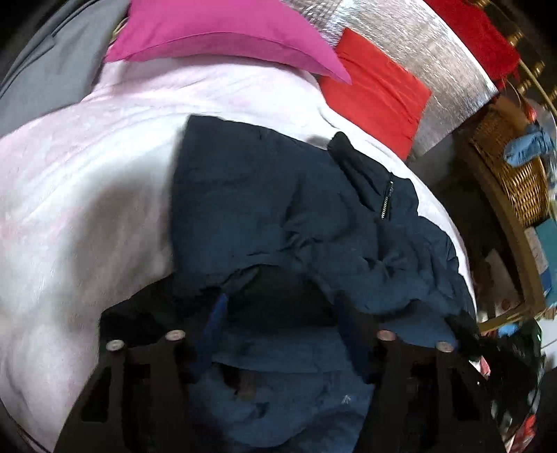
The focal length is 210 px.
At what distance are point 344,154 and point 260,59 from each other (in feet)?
0.668

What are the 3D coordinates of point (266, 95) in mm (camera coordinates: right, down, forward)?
(-18, -214, 266)

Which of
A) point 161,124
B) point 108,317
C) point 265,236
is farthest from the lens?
point 161,124

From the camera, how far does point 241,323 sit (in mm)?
119

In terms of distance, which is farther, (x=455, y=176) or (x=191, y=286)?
(x=455, y=176)

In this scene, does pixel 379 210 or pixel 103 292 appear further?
pixel 379 210

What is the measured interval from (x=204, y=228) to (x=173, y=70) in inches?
10.52

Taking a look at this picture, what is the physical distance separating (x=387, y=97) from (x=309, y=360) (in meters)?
0.701

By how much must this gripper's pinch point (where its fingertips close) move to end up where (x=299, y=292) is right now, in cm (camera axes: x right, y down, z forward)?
(1.4, 0.1, 1.0)

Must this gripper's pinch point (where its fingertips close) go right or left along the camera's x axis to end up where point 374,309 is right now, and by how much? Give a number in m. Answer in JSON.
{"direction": "right", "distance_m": 0.081}

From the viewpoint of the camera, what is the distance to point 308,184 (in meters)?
0.206

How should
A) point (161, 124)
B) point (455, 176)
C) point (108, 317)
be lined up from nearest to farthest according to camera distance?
point (108, 317) → point (161, 124) → point (455, 176)

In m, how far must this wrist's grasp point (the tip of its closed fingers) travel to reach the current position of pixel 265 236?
0.046

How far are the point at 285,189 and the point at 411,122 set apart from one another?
2.096 ft

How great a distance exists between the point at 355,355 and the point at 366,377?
0.044ft

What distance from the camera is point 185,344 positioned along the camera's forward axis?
0.070 meters

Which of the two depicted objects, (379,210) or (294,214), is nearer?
(294,214)

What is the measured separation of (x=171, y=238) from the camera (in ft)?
0.443

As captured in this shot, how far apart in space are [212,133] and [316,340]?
0.193 metres

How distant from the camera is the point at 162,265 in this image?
0.456 feet

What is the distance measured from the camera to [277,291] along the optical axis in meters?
0.138

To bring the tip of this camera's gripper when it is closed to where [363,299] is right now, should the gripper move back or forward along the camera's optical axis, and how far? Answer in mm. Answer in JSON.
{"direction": "forward", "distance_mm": 29}

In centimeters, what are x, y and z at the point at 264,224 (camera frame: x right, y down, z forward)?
(-1.1, -1.1, 16.0)

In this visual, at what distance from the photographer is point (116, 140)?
15.2 cm

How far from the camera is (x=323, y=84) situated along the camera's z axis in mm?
455

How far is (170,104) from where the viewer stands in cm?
22.1

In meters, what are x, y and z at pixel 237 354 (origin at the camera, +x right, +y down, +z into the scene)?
(-0.023, 0.064, 0.105)
